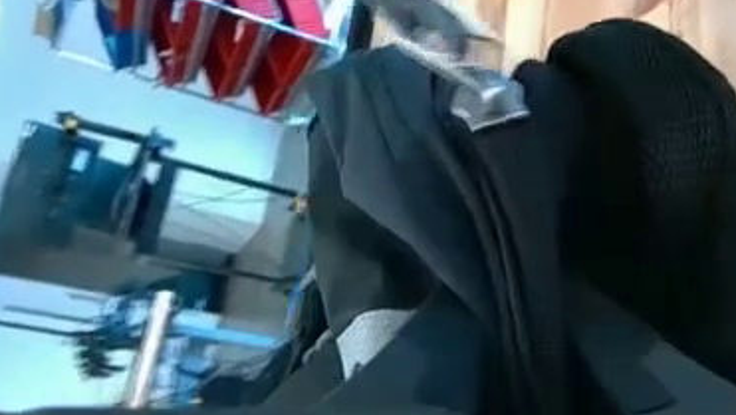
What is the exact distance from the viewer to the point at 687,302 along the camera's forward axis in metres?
0.110

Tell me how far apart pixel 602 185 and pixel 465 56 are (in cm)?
3.2

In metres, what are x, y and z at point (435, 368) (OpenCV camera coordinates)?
(0.007, 0.017, 0.067)

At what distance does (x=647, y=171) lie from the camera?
10.3cm

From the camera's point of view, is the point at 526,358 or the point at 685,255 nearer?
the point at 526,358

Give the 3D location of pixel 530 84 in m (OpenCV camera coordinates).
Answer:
(0.026, -0.020, 0.100)

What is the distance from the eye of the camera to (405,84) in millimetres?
103

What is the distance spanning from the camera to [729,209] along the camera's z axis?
113 millimetres

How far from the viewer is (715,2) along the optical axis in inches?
8.64

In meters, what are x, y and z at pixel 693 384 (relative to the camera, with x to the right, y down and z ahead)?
(0.032, 0.017, 0.060)

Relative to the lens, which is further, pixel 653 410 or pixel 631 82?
pixel 631 82

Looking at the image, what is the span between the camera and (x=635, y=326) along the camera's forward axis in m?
0.074

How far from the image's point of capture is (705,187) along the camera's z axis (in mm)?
103

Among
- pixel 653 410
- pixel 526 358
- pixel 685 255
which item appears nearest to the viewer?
pixel 653 410

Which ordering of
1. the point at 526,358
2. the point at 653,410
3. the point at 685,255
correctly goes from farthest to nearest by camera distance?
the point at 685,255
the point at 526,358
the point at 653,410

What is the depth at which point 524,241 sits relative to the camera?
0.274ft

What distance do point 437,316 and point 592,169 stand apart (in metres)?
0.044

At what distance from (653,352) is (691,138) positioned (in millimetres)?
50

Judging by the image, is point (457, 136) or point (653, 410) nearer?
point (653, 410)

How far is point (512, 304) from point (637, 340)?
0.054 feet

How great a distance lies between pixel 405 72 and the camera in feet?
0.342

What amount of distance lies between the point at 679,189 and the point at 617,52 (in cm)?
2.6
